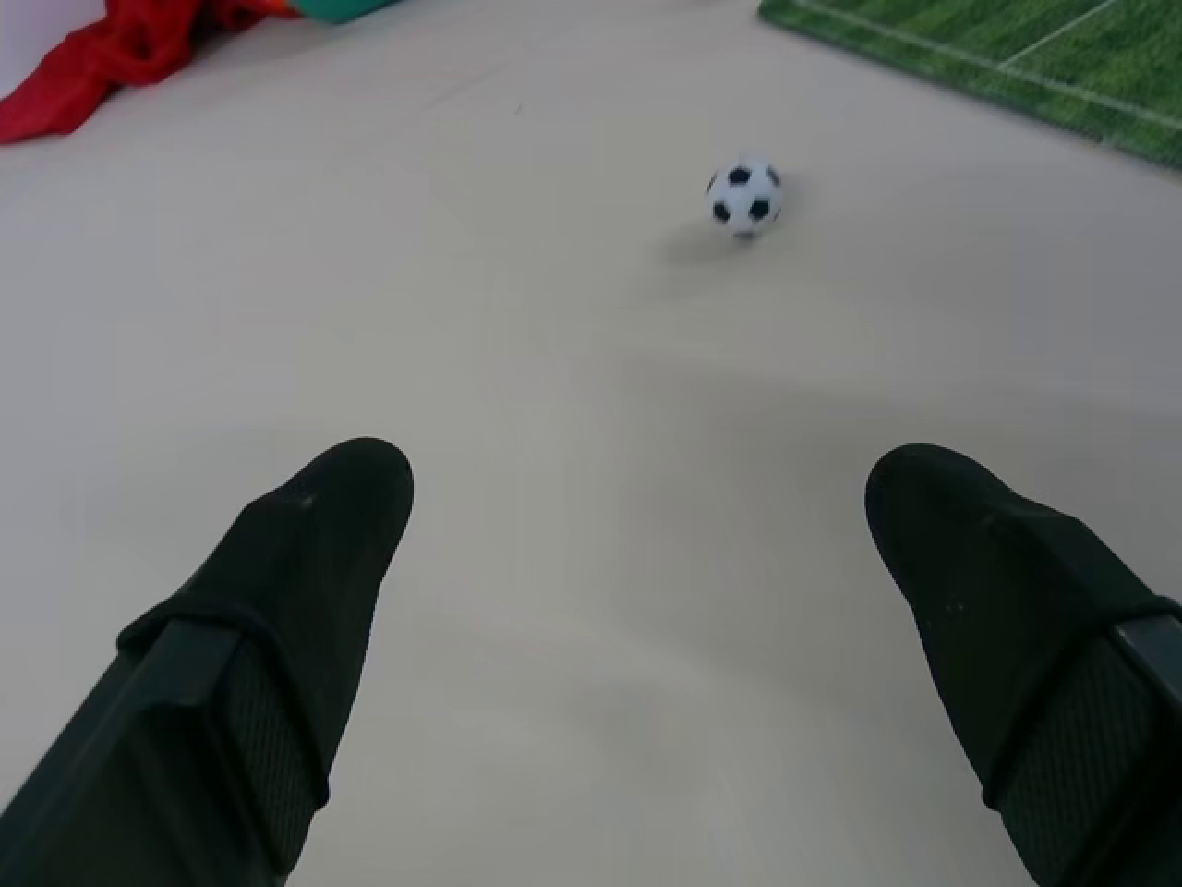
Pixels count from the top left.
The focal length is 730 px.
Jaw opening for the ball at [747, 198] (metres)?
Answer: 0.025
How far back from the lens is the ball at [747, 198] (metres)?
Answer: 0.231
